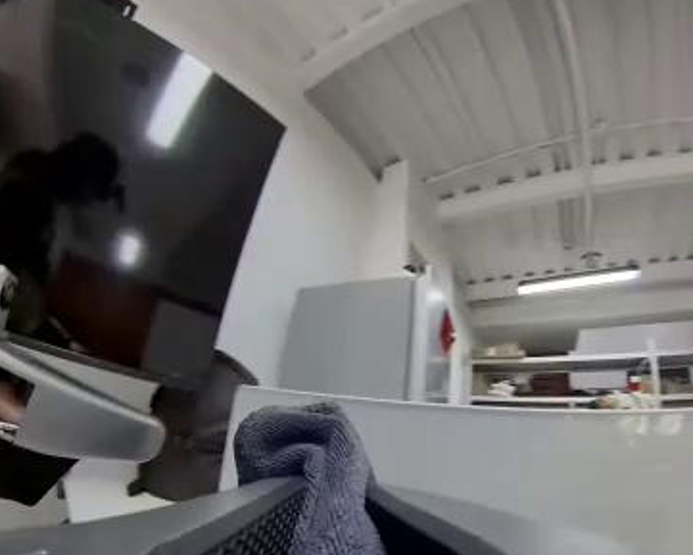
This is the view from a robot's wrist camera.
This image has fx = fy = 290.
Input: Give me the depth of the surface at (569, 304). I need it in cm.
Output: 296.8 centimeters
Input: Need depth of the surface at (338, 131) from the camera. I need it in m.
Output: 1.911 meters
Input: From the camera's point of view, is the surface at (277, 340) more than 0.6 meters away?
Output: Yes
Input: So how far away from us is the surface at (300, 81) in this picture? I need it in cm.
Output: 150.8 centimeters
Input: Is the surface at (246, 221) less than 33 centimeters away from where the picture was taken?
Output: No
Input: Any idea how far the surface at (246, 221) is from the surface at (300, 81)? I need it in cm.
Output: 132.7 centimeters
